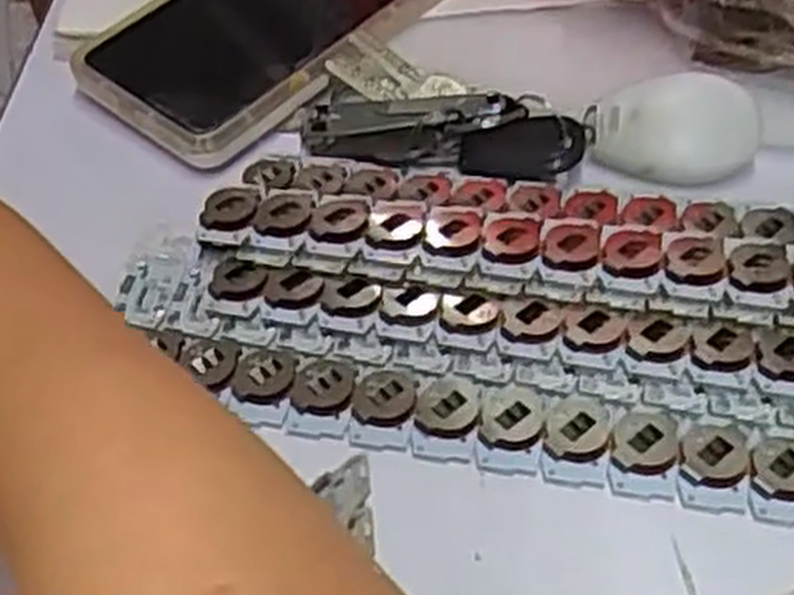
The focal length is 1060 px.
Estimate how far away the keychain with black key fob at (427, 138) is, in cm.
37.1
